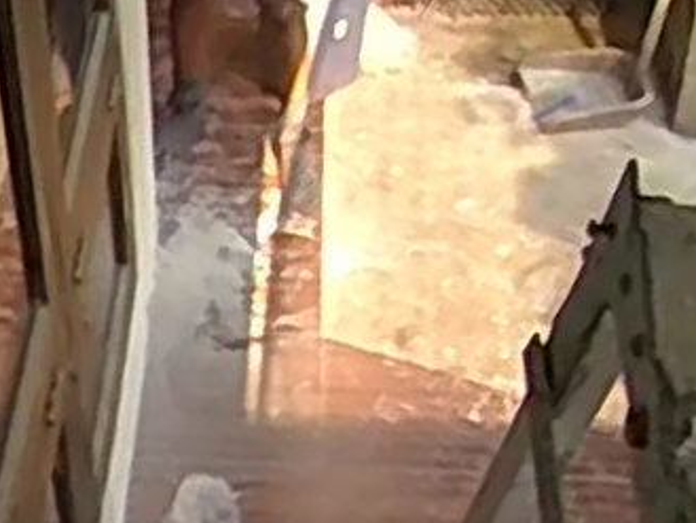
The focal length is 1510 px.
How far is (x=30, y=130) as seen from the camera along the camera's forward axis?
187.0cm

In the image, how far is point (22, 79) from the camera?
183.1 cm

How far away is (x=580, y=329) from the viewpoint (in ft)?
1.989

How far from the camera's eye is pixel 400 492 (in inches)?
115.37

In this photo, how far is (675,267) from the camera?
551mm

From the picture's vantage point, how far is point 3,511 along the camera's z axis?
1732 millimetres

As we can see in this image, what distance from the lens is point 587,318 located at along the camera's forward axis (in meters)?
0.596

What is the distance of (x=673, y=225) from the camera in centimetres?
56.5
